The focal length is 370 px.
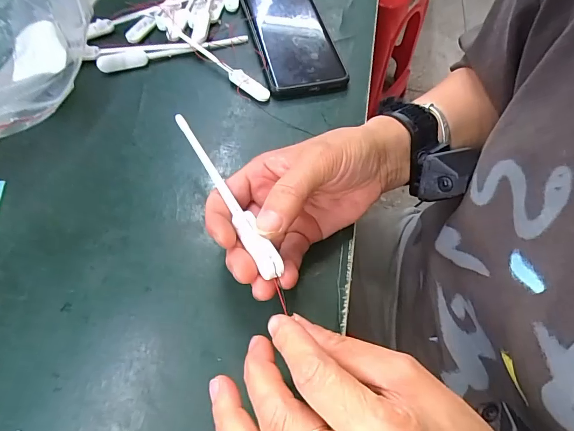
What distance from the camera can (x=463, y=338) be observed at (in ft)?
0.995

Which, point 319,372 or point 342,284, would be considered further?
point 342,284

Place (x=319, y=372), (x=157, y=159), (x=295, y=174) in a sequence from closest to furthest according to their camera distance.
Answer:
(x=319, y=372) < (x=295, y=174) < (x=157, y=159)

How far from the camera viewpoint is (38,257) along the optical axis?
0.264 meters

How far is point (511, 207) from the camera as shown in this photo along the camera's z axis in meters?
0.234

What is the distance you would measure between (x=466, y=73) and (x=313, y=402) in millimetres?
318

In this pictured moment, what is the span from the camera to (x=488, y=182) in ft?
0.806

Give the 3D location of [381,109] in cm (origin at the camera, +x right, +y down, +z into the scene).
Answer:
(7.6, -8.5, 30.1)

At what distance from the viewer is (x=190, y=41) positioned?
0.360 m

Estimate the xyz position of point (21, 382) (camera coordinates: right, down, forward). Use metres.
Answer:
(-0.161, 0.101, 0.227)

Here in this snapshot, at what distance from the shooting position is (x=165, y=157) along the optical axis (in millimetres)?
311

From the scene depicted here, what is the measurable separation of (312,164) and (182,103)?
0.178m

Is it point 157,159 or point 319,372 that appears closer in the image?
point 319,372

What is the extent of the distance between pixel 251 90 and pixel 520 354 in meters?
0.291

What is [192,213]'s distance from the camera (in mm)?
287

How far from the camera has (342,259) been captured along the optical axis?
274 mm

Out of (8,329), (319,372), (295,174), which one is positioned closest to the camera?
(319,372)

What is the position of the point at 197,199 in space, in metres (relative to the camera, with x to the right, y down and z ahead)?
(-0.070, -0.013, 0.292)

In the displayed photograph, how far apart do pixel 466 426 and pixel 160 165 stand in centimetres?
26.8

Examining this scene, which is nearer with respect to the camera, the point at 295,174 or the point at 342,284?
the point at 295,174

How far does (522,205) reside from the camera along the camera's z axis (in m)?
0.227

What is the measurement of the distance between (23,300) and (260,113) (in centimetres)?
23.0

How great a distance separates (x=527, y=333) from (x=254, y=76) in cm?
29.7
